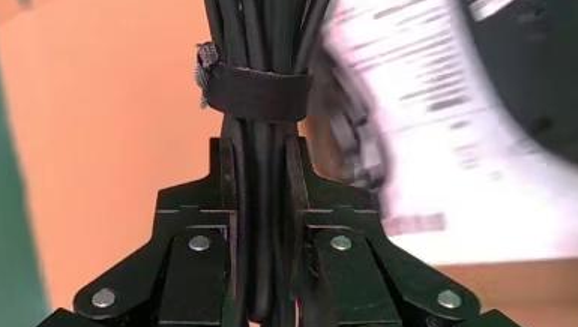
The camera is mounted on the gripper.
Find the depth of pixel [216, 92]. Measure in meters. 0.142
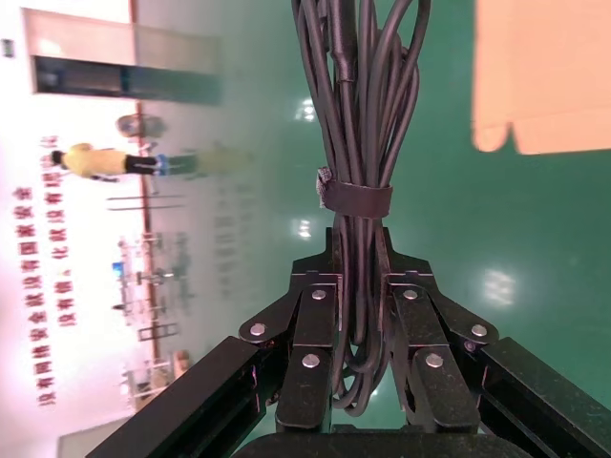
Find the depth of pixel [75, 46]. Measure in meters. 4.646
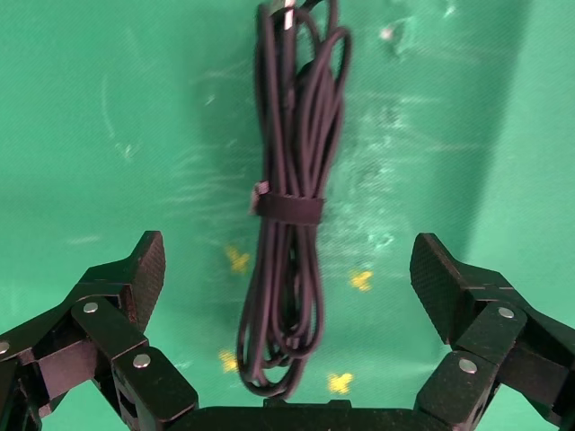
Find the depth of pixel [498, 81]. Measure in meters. 0.179
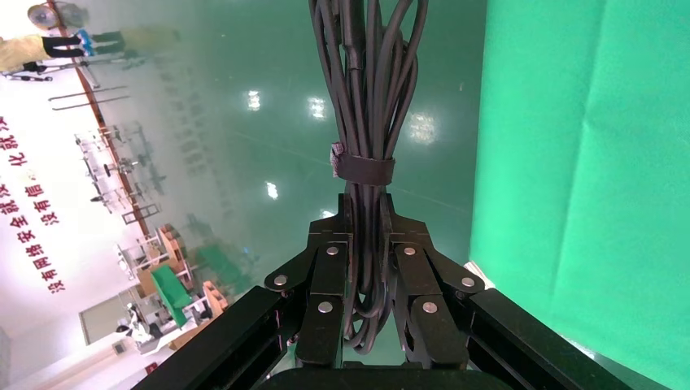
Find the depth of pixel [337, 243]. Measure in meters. 0.130
